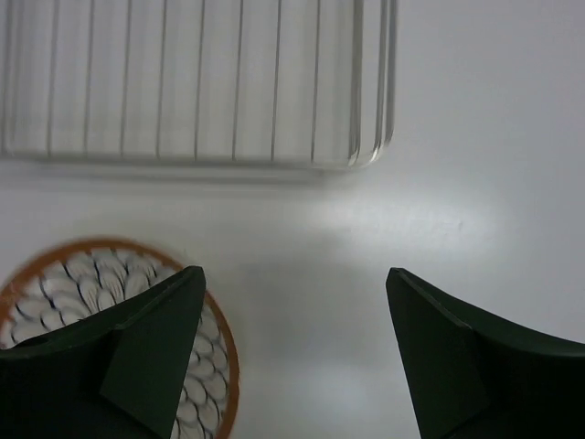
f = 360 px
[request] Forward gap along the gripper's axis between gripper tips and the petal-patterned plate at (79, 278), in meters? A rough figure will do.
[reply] 0.07m ahead.
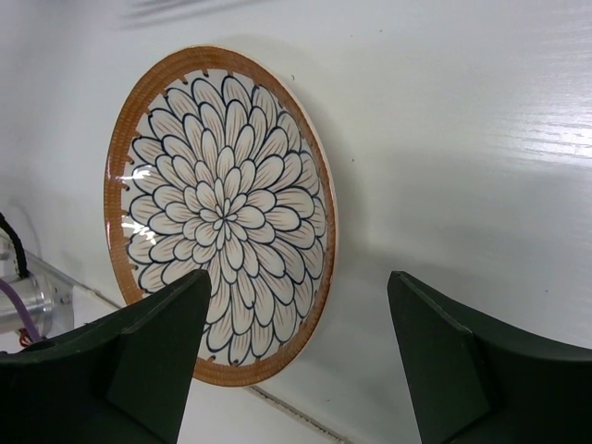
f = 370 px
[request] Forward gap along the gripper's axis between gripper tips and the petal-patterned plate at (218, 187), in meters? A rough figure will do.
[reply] 0.10m ahead.
